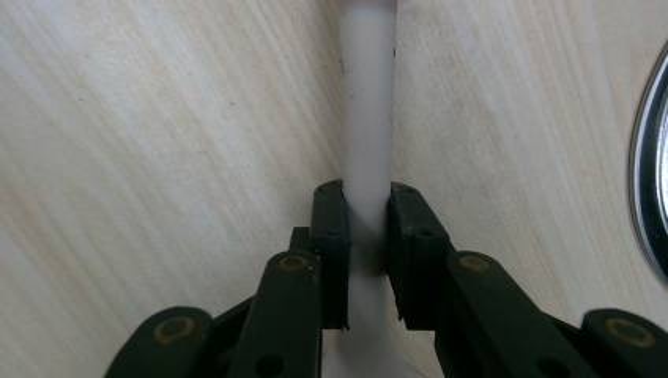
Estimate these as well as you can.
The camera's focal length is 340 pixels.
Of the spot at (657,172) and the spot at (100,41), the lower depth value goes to the spot at (100,41).
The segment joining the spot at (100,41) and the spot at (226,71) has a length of 4 cm.
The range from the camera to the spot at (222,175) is 11 cm.
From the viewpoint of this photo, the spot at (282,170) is 11 cm away.
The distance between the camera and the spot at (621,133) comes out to 12 cm.
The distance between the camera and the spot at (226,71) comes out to 10 cm.
